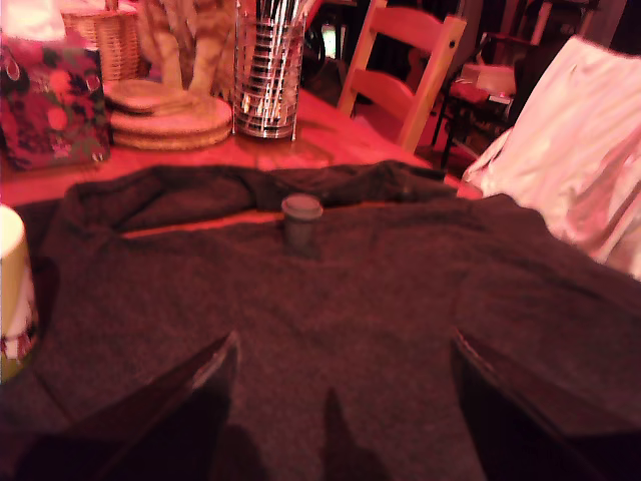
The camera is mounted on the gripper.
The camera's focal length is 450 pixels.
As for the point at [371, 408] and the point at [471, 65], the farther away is the point at [471, 65].
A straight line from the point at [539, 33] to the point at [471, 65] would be 1.258 metres long.
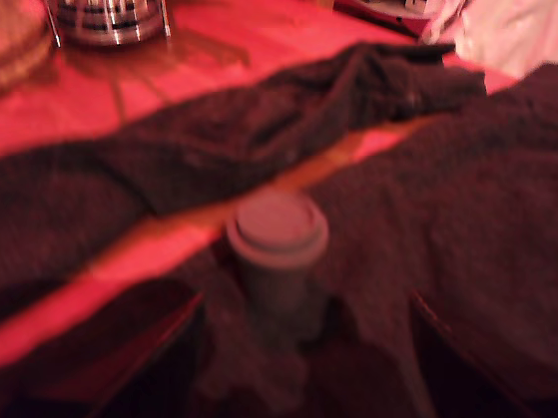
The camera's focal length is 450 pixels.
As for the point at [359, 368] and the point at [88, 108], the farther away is the point at [88, 108].
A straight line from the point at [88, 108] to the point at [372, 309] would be 0.224 metres long.
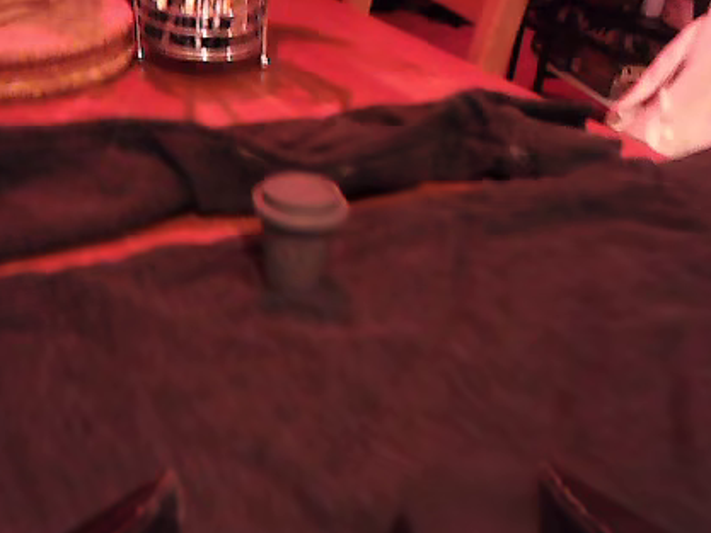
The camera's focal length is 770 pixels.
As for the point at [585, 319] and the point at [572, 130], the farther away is the point at [572, 130].
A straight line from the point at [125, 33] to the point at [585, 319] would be 0.354 metres long.
